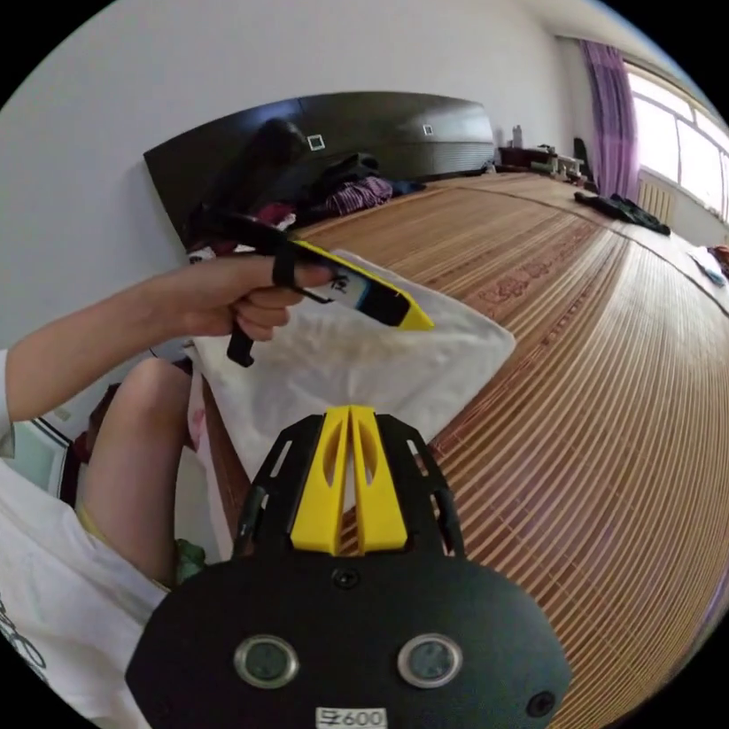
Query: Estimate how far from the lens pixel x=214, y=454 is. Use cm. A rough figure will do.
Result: 25 cm
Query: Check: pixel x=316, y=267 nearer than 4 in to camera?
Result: no
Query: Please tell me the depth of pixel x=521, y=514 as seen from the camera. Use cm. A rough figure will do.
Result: 16 cm
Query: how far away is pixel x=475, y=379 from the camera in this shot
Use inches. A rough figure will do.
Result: 8 in
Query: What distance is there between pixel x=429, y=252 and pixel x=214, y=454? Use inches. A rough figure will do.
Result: 21 in
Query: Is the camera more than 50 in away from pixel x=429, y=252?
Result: no
